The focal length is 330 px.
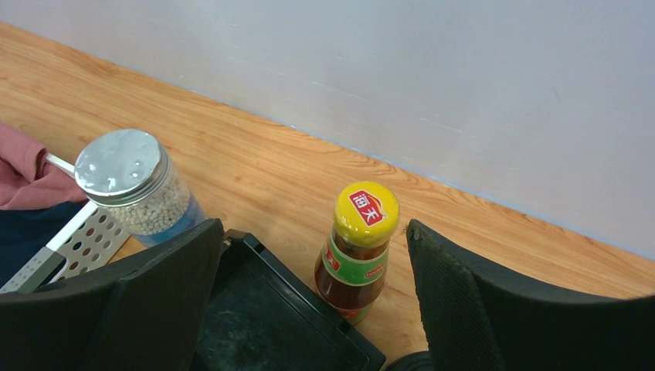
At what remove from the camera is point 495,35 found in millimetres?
248

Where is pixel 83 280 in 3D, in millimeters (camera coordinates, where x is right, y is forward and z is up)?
(-59, 81, -24)

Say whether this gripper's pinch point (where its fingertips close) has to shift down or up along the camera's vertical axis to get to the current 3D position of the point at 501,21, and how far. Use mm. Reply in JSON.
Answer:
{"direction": "up", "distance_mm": 137}

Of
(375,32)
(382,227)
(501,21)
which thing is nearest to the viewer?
(382,227)

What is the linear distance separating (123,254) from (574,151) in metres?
0.443

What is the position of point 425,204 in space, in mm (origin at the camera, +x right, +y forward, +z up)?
(116, 383, -24)

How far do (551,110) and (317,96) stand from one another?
0.225 meters

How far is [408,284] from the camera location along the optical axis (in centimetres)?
33.3

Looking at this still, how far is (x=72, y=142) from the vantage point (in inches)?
16.50

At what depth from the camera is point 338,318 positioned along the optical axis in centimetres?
24.0

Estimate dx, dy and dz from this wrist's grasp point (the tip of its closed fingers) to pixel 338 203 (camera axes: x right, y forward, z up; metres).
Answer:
(0.013, 0.017, 0.009)

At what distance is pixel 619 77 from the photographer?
9.22 inches

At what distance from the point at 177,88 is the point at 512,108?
42.7cm

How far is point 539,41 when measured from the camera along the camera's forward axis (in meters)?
0.238

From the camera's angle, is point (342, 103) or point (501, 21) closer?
point (501, 21)

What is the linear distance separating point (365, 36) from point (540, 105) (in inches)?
6.23

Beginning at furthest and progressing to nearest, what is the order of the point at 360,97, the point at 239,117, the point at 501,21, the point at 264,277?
the point at 239,117
the point at 360,97
the point at 264,277
the point at 501,21

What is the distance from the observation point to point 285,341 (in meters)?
0.301

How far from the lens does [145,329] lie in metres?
0.089

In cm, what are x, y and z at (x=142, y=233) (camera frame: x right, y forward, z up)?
(-14.1, 25.7, -3.9)

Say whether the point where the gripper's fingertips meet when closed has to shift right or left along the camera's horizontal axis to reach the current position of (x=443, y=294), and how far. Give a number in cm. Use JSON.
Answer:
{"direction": "right", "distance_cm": 4.2}

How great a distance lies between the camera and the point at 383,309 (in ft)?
1.048

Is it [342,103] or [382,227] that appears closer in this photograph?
[382,227]

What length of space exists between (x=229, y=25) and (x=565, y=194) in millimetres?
388

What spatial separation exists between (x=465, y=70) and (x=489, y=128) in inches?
2.61

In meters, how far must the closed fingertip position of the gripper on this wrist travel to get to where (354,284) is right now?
0.075

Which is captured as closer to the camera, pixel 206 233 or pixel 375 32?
pixel 206 233
